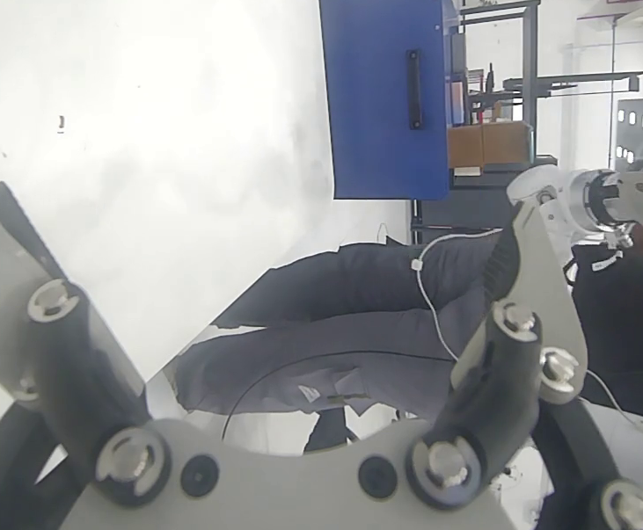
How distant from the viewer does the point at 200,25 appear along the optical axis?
364 millimetres

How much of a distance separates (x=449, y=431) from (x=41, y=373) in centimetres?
7.0

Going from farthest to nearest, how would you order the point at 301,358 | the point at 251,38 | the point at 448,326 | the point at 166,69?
the point at 301,358 → the point at 448,326 → the point at 251,38 → the point at 166,69

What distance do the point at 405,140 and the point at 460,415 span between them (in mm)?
719

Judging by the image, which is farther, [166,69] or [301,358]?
[301,358]

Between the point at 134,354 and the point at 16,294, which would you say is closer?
the point at 16,294

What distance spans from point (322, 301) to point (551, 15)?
7294mm

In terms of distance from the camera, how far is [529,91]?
1.811 metres

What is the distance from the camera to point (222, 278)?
44.0 centimetres

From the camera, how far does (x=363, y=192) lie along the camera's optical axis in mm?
780

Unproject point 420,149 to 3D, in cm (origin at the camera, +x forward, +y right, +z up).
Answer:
(74.7, 17.8, 20.5)

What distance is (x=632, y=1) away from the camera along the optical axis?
578.0cm

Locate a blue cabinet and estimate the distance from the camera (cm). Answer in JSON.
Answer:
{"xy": [385, 82], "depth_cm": 69.9}

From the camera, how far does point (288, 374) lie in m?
0.972

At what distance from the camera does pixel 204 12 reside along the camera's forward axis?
0.367 meters

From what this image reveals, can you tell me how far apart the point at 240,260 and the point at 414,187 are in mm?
420

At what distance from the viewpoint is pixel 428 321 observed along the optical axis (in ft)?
2.957

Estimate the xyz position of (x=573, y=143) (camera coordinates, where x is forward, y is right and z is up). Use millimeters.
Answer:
(5665, 3430, 1628)
